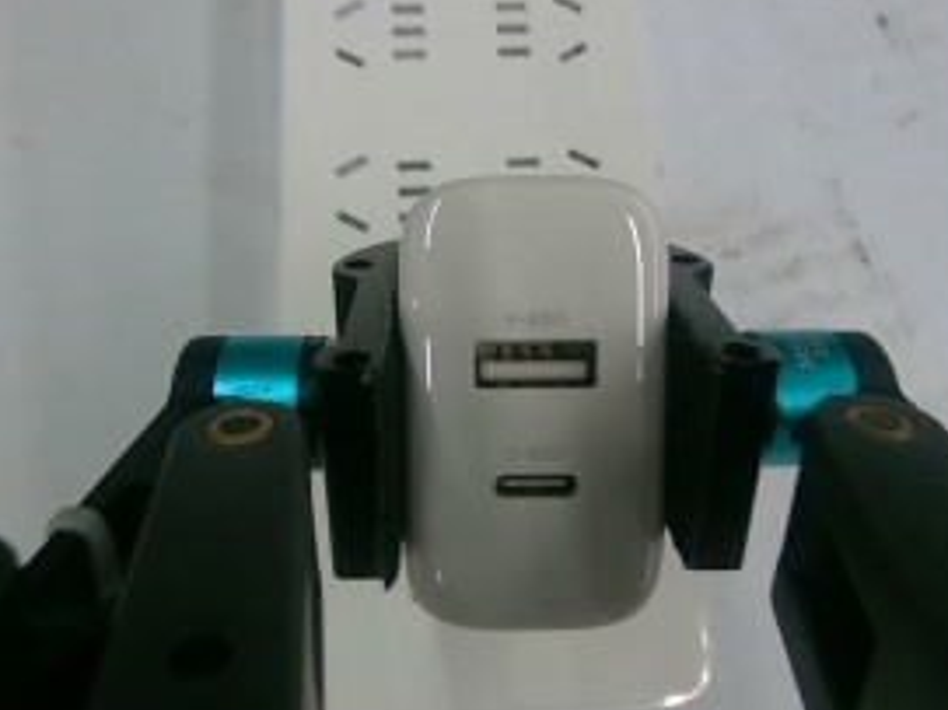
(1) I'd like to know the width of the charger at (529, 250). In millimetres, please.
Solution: 32 millimetres
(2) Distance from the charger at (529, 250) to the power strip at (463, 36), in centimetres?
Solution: 10.8 centimetres
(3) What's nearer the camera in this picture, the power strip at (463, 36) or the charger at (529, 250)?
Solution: the charger
